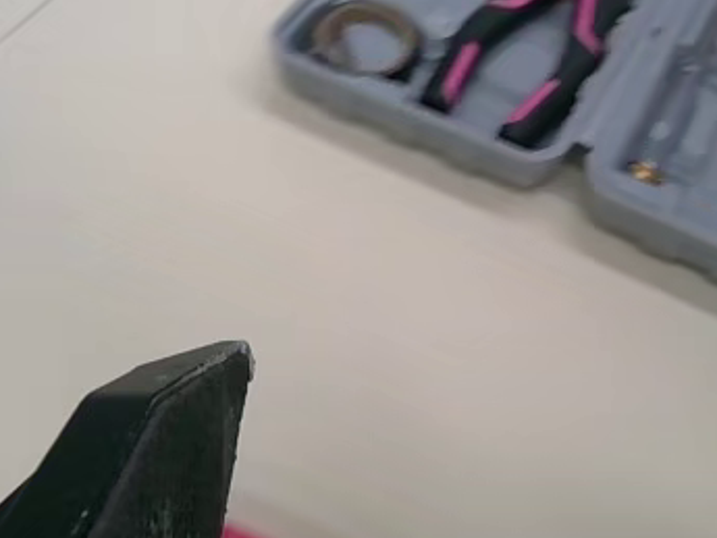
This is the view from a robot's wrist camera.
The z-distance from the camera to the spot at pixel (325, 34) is 12 inches.
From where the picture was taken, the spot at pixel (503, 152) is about 11 inches away.
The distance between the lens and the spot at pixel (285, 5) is 14 inches.
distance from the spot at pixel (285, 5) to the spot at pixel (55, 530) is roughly 12 inches
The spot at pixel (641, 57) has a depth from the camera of 11 inches.
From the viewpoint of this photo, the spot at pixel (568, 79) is 11 inches away.
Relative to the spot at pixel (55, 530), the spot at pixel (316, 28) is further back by 10 inches.
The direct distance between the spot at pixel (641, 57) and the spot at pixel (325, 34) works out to 5 inches.
